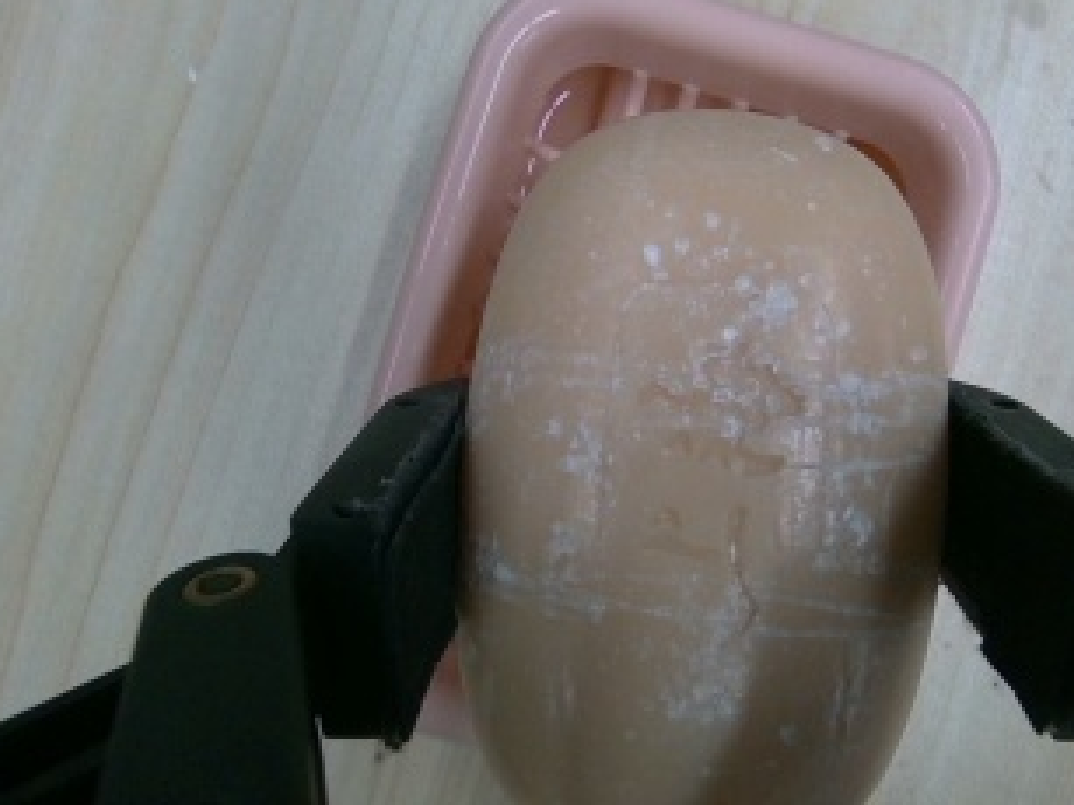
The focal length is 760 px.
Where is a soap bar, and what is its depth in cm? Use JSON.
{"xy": [704, 425], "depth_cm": 7.3}
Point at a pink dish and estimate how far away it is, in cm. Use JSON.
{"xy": [606, 47], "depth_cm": 12.5}
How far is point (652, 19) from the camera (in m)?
0.12
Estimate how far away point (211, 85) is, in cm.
14.5
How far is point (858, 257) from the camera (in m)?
0.08
